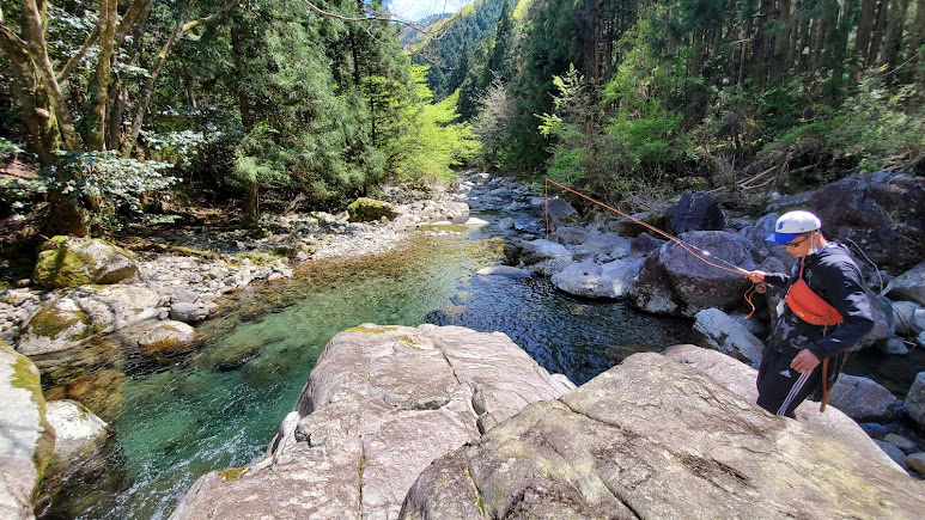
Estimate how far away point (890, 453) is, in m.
3.495
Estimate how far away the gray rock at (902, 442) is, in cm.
366.6
